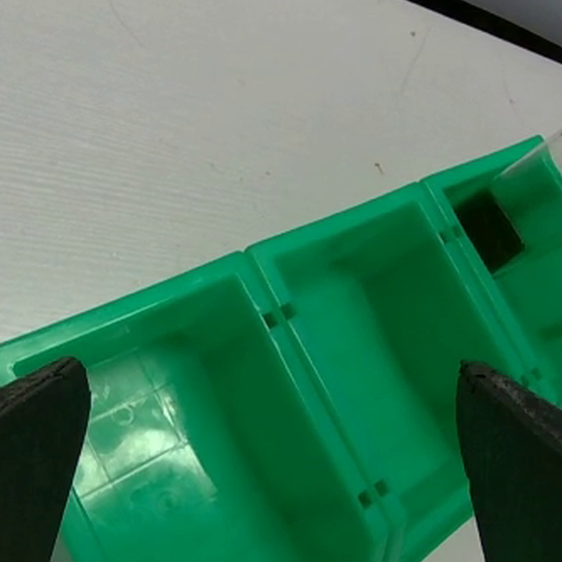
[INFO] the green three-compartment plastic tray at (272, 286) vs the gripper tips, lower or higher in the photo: Higher.
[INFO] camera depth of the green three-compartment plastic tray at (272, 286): 30.1 centimeters.
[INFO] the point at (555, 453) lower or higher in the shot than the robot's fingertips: Lower.
